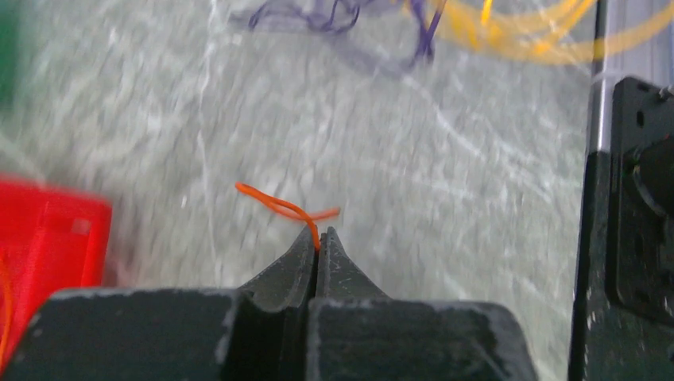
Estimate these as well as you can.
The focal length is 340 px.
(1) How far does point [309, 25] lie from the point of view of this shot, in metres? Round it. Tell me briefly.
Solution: The distance from the camera to point [309, 25] is 0.27 m.
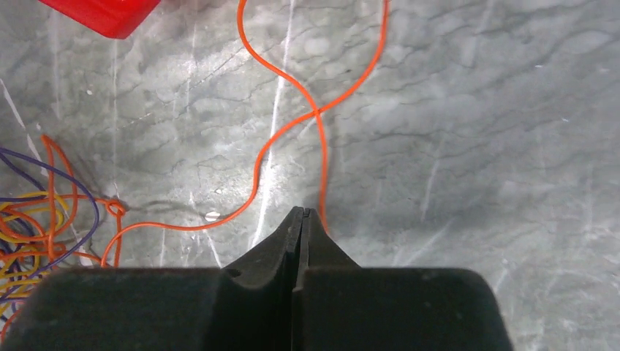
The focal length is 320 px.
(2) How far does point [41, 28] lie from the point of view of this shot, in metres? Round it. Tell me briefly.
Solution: The distance from the camera to point [41, 28] is 0.14 m.
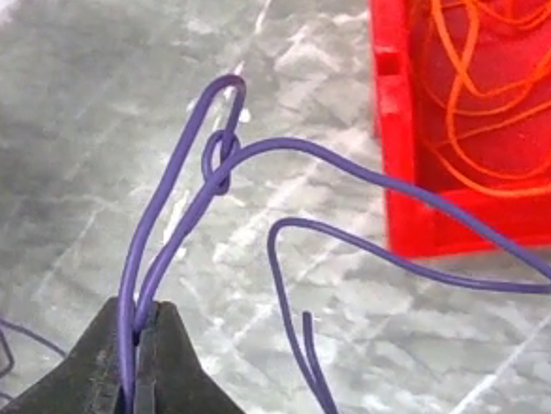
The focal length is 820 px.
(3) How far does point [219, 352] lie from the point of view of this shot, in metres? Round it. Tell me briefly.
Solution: The distance from the camera to point [219, 352] is 0.32 m.
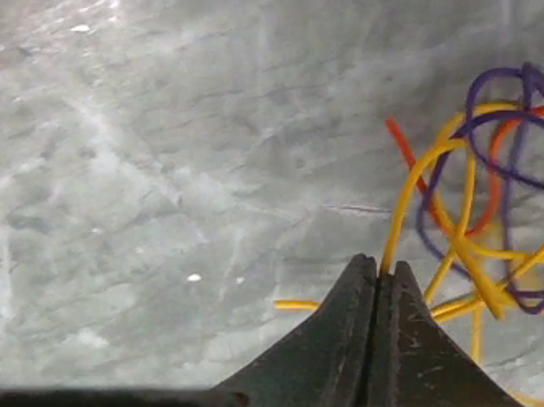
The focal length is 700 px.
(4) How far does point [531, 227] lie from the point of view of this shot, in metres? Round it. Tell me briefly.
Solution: The distance from the camera to point [531, 227] is 0.17 m.
